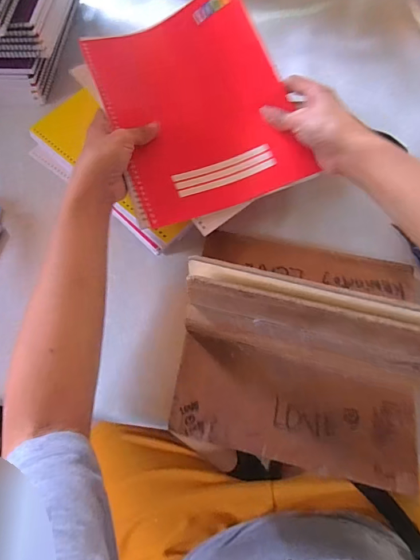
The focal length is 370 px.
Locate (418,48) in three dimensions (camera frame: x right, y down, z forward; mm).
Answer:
(295, -331, 512)

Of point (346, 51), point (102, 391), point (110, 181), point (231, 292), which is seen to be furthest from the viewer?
point (346, 51)

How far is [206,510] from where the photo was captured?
0.51m

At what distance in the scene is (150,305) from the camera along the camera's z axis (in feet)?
1.37

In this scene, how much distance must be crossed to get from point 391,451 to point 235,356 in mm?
145

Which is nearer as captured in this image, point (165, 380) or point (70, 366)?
point (70, 366)

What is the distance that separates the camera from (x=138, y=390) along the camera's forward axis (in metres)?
0.40

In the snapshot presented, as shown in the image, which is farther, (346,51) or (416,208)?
(346,51)

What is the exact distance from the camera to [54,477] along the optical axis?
0.25 meters

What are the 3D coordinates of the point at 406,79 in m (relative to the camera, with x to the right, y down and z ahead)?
(0.269, -0.278, 0.502)

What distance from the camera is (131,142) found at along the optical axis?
0.34 meters

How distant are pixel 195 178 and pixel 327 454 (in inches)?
10.81

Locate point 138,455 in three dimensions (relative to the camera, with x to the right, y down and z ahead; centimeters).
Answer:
(-10.3, 23.5, 56.6)

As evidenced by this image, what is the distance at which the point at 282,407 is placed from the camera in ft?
1.21

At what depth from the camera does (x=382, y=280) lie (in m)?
0.41

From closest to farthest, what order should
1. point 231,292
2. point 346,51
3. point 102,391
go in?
1. point 231,292
2. point 102,391
3. point 346,51

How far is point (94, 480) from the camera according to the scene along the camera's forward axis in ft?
0.88

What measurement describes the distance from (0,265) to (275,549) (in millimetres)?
405

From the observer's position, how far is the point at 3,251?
1.395 ft

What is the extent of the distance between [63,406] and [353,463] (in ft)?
0.80

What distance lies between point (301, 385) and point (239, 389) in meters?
0.06

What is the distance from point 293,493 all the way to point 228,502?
8.0 centimetres
